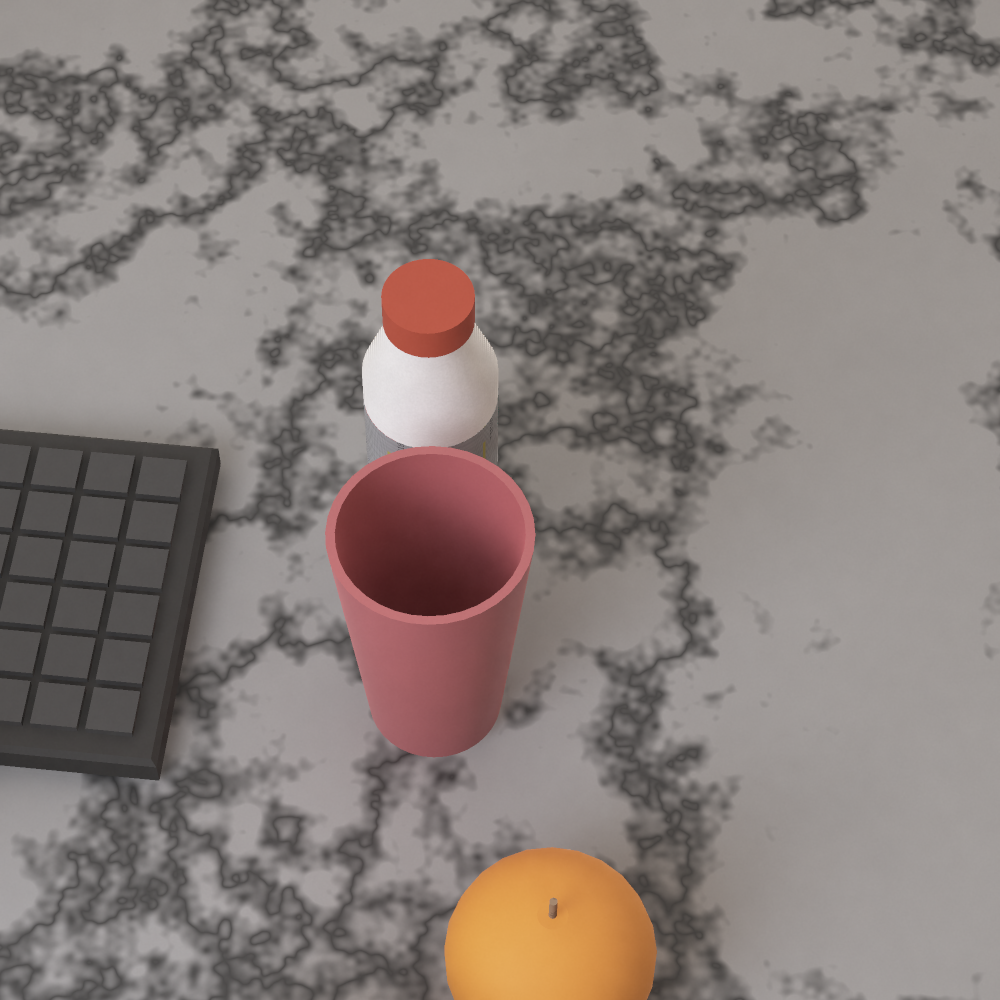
Distance of the cup at pixel <431, 563> from the lens? Answer: Somewhere near 86.8 cm.
Estimate the camera's range to the point at <781, 130>. Answer: It's 103.8 cm away.
Depth of the point at <986, 309> from the viewer? Answer: The camera is 99.0 cm from the point at <986, 309>.
Judging from the image, how far is the point at <913, 332> from the cup at pixel <431, 563>? Answer: Close to 23.1 cm.
